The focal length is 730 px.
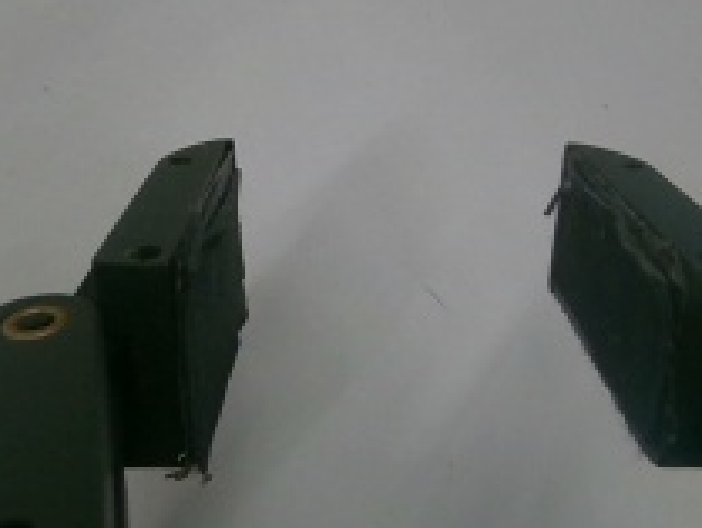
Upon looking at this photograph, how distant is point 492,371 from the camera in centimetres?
14.0

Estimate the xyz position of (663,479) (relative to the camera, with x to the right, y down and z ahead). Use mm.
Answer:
(59, 40, 139)

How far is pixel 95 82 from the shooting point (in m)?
0.144

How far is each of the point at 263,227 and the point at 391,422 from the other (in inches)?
1.71

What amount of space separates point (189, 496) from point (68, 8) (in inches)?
3.95

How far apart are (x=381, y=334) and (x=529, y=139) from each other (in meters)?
0.057

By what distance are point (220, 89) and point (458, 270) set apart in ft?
0.201

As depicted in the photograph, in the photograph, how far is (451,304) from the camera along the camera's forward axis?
0.143 m

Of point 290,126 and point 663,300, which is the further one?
point 290,126

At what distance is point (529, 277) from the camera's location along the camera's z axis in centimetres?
14.8

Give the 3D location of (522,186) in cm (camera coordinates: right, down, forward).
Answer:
(3.7, -1.7, 15.5)

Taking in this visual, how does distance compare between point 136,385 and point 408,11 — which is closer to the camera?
point 136,385

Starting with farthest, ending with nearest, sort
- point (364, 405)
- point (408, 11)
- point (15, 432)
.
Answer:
point (408, 11), point (364, 405), point (15, 432)

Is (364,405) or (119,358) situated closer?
(119,358)

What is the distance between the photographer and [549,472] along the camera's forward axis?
0.135 m

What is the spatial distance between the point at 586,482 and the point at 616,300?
5.9 centimetres

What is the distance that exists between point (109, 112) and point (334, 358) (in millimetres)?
65

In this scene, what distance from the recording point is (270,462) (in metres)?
0.127

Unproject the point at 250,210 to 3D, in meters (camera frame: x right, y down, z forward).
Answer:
(-0.020, -0.011, 0.141)

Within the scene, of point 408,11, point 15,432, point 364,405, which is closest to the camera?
point 15,432

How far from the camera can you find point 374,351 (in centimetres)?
13.7

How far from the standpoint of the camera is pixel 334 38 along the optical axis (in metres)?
0.159

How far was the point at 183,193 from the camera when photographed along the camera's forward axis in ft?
0.284
